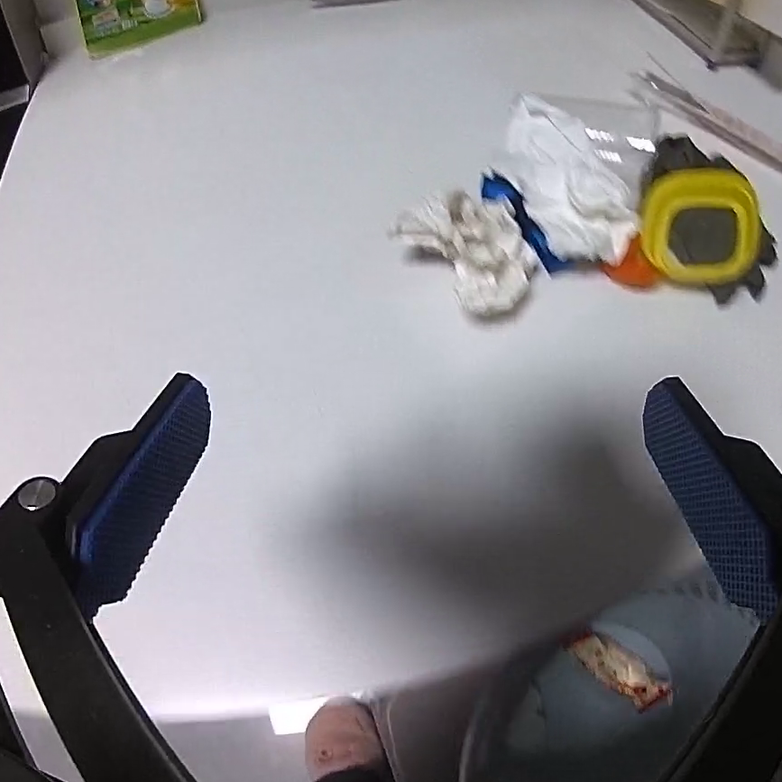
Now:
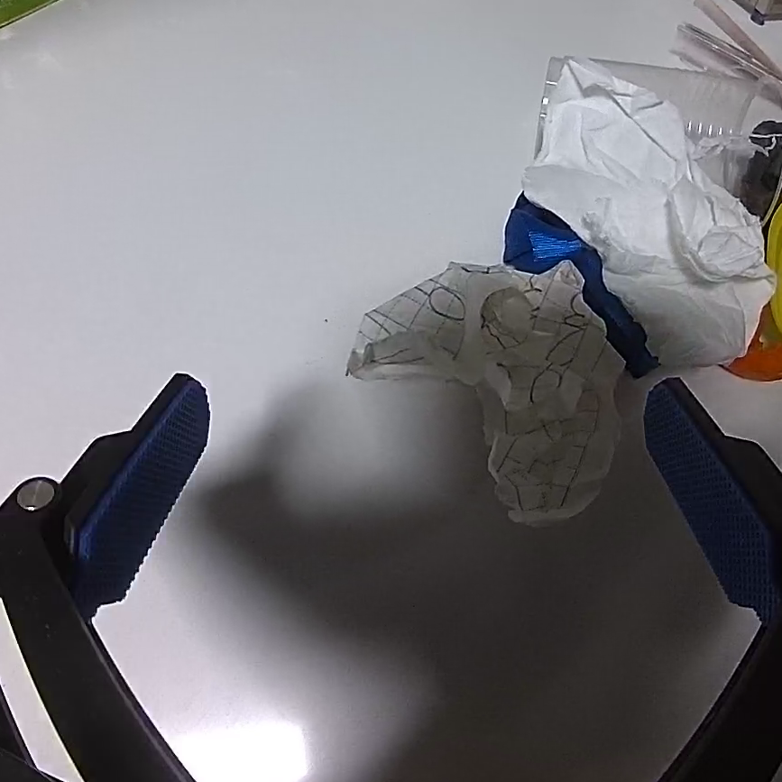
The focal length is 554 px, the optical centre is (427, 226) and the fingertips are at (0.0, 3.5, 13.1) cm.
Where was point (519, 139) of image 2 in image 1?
[501, 144]
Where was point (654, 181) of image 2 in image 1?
[564, 162]
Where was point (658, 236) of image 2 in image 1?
[560, 190]
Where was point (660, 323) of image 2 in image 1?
[557, 237]
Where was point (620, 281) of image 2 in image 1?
[534, 212]
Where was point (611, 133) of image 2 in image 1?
[544, 136]
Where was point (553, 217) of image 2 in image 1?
[503, 179]
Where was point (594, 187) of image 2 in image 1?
[527, 164]
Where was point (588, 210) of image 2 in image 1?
[521, 175]
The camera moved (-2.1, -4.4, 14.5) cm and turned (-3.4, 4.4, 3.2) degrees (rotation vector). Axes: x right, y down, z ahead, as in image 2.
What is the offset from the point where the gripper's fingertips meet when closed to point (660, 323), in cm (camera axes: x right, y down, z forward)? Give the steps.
Match in image 1: (557, 237)
Lens distortion: too large to triangulate
Depth by eye ≈ 14.3 cm
Right of the camera ≈ 6.5 cm
Down from the camera ≈ 2.7 cm
From the fingertips = (right, down, depth) - fingertips = (6.5, 2.7, 14.3) - (0.0, 3.5, 13.1) = (6.5, -0.8, 1.2) cm
Would closing now pinch that exact spot? no
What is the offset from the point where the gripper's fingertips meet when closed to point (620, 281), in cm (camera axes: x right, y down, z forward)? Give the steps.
Match in image 1: (534, 212)
Lens distortion: small
With the camera's turn undone = (534, 212) rotated by (3.4, -4.4, -3.2) degrees = (489, 175)
Disparity in x = 489 - 620 = -131 px
Pixels from centre = 489 - 427 = 62 px
Depth = (focal length * move right - pixels from centre * move ahead) / disparity = (554 * (-2.1) - 62 * 14.5) / (-131) = (-1163.4 - 899) / (-131) = -2062.4 / (-131) = 15.7 cm
Right of the camera ≈ 5.7 cm
Down from the camera ≈ 1.6 cm
From the fingertips = (right, down, depth) - fingertips = (5.7, 1.6, 15.7) - (0.0, 3.5, 13.1) = (5.7, -1.9, 2.6) cm
Would closing now pinch that exact spot? no
